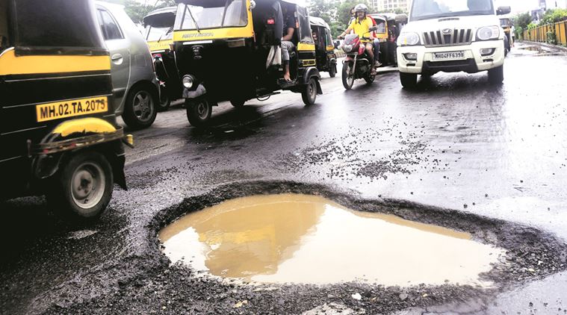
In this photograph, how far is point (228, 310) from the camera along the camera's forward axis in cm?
250

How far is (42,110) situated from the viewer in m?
3.56

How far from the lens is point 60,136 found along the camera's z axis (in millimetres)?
3602

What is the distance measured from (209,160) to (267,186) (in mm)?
1374

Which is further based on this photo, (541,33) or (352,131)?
(541,33)

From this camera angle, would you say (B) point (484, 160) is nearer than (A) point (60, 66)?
No

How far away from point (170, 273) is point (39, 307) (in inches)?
29.1

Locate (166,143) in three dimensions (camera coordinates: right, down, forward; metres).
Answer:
(-1.71, -0.20, 7.04)

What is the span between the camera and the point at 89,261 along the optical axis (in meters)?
3.15

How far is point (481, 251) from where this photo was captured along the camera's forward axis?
310 centimetres

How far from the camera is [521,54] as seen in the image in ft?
67.3

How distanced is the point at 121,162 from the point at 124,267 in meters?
1.42

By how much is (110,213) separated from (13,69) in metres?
1.38

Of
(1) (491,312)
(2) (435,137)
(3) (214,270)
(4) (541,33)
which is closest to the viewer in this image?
(1) (491,312)

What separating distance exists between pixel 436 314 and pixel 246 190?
2.55m

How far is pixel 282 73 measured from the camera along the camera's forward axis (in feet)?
30.6

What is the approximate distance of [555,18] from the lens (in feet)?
101

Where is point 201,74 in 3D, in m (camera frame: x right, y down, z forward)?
(-1.40, -1.42, 8.26)

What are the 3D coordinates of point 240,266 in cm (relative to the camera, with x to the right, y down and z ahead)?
(-28, 72, 317)

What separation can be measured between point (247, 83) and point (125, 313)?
255 inches

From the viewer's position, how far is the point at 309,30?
10.6 metres

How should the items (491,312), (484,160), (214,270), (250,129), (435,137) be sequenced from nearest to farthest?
(491,312), (214,270), (484,160), (435,137), (250,129)

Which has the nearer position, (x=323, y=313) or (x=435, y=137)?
(x=323, y=313)
